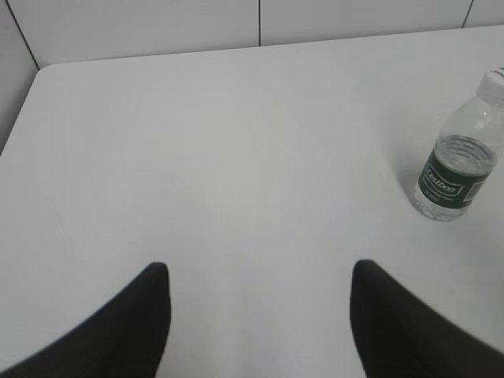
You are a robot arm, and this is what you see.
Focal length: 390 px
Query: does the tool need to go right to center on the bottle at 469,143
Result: Yes
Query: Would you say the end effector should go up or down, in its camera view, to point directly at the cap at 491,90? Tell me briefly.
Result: Up.
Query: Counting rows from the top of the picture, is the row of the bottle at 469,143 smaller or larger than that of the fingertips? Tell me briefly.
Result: The row number is smaller for the bottle at 469,143.
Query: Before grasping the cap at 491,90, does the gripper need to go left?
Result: No
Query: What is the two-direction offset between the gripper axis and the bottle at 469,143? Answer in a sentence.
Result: Move the gripper 204 mm right and 29 mm down.
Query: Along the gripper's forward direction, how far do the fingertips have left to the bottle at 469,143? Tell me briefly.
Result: Roughly 262 mm ahead of the tips.
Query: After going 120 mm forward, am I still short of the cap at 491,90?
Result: Yes
